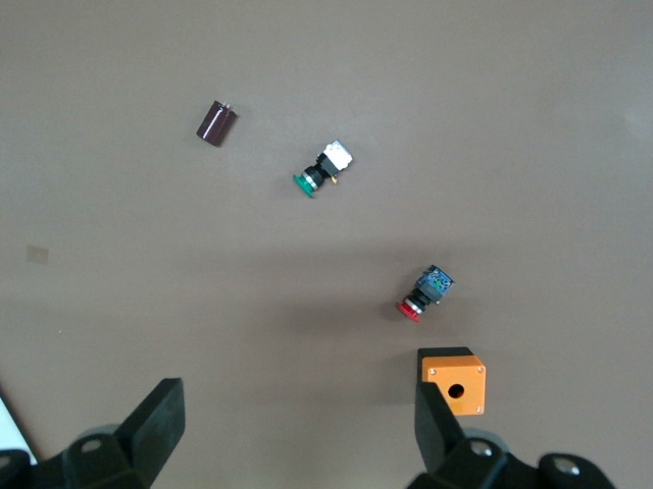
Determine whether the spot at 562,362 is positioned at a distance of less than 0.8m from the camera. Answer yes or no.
yes
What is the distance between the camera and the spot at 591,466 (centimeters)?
Its depth is about 9.5cm.
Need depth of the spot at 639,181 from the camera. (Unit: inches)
21.5in, roughly.
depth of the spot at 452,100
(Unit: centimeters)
The depth is 52.8cm.
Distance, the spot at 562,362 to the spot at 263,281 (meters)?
Looks like 0.462m.
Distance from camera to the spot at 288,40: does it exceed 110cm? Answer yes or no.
no
